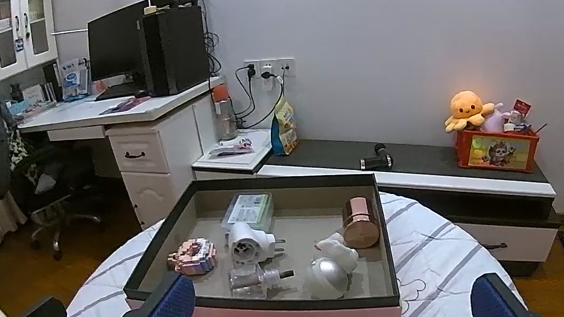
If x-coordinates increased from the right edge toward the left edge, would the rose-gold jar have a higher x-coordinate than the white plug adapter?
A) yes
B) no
B) no
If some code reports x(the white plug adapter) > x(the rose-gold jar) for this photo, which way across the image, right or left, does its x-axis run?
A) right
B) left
B) left
